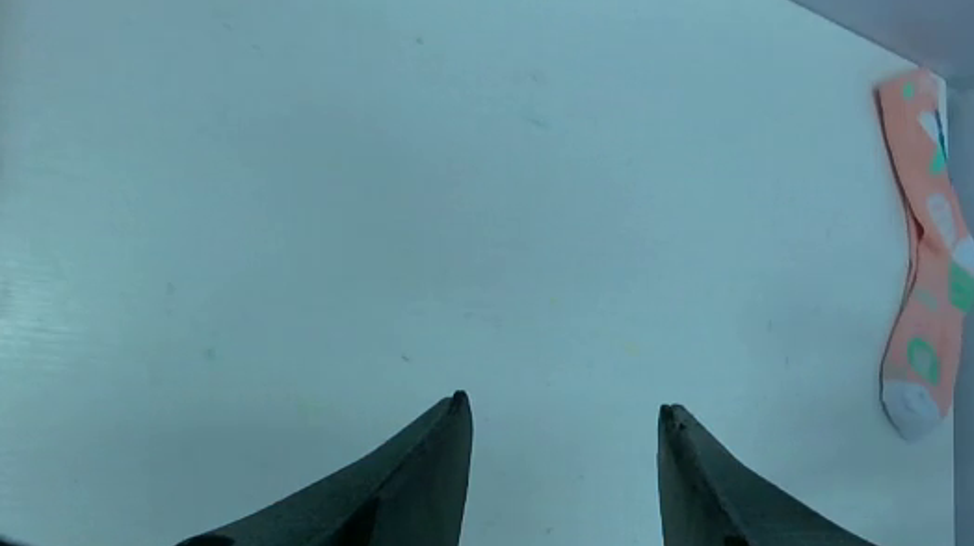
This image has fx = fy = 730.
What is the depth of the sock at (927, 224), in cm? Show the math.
Physical size ≈ 35.9 cm
Endpoints: (926, 71), (930, 429)
Size in pixels = √((930 − 926)² + (429 − 71)²) = 358 px
Depth = focal length × physical size / size in pixels = 730 × 35.9 / 358 = 73.2 cm
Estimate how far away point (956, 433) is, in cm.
79.6
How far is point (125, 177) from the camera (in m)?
0.351
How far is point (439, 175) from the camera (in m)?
0.447
